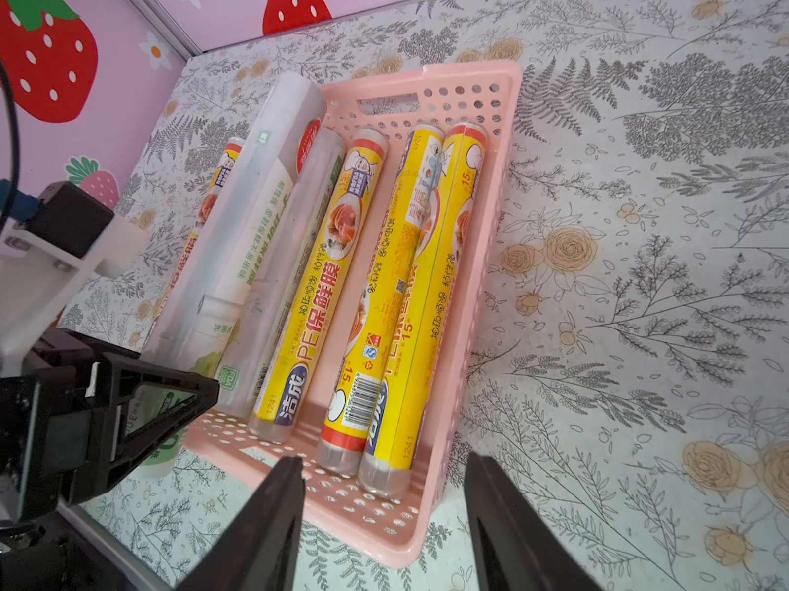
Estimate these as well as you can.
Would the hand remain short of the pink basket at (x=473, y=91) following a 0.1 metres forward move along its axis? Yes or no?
Yes.

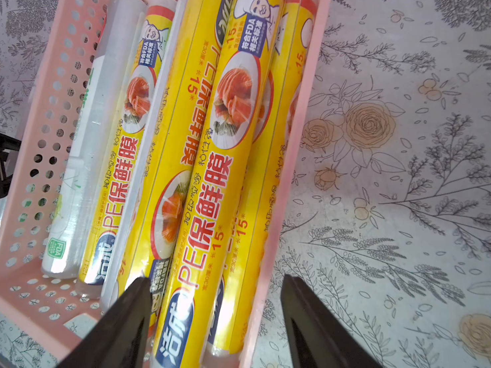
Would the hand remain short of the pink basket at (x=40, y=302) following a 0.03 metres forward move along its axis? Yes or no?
Yes.

